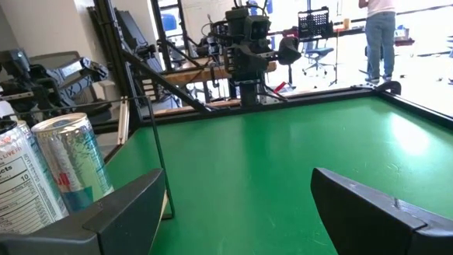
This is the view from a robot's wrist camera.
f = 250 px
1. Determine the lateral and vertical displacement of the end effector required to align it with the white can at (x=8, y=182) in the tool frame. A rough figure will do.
Aligning the claw with the white can at (x=8, y=182) in the gripper's frame takes 17 centimeters to the left and 4 centimeters down.
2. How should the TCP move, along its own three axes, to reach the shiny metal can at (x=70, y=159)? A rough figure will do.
Move 18 centimeters to the left, 6 centimeters down and 15 centimeters forward.
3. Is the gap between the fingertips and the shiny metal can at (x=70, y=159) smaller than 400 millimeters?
Yes
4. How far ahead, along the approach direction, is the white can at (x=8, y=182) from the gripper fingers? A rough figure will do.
The white can at (x=8, y=182) is 6 centimeters ahead.
